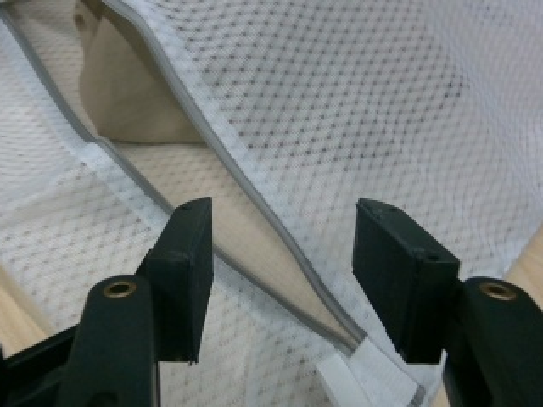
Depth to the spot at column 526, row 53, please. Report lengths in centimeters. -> 33.3 cm.
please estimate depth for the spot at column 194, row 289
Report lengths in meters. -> It's about 0.075 m away.
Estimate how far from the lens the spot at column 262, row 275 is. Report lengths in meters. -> Estimated at 0.180 m.
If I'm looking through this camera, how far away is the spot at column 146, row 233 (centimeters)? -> Somewhere near 18.0 cm.
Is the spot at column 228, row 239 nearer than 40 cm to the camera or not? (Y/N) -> Y
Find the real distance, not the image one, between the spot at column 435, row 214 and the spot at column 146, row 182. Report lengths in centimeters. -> Approximately 16.2 cm.
